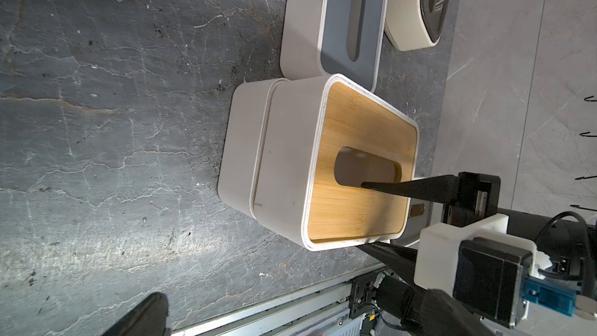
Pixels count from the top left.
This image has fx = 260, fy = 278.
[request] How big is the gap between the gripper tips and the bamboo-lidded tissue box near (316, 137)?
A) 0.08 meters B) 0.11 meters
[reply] B)
